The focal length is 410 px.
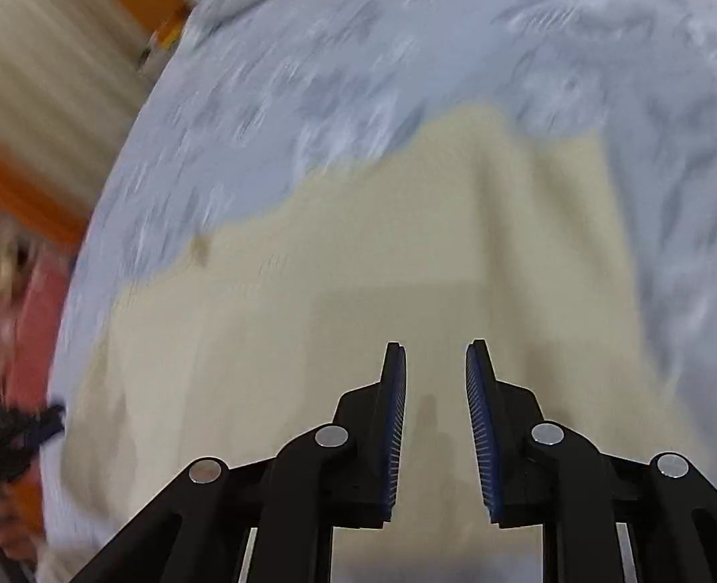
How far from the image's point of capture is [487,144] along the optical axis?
0.870 ft

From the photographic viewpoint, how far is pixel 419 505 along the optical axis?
0.640 ft

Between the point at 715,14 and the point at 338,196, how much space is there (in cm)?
36.9

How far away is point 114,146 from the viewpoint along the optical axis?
1.551 meters

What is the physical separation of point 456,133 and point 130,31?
2.445m

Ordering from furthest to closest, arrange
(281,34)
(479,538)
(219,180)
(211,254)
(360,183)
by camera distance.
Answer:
(281,34)
(219,180)
(211,254)
(360,183)
(479,538)

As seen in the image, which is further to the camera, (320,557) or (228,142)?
(228,142)

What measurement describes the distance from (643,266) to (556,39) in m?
0.225

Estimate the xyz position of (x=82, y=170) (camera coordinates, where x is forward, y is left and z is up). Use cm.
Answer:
(140.0, 118.1, 45.7)

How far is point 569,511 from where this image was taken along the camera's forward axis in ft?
0.182

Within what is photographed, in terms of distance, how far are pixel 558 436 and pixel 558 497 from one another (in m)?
0.016

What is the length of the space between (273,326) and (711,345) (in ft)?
0.885

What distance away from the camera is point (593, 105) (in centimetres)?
22.9

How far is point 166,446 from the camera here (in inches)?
12.32

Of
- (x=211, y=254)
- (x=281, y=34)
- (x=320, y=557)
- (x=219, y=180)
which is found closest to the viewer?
(x=320, y=557)

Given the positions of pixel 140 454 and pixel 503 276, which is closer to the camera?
pixel 503 276

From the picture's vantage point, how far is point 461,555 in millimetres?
176

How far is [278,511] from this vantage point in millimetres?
64

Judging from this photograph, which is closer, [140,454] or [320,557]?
[320,557]

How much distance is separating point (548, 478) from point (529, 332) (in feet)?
0.473

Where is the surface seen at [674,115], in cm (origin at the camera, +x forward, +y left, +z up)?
(19.1, -20.0, 11.2)

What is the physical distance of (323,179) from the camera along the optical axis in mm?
333

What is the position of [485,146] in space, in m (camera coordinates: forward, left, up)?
(0.266, -0.086, 0.101)
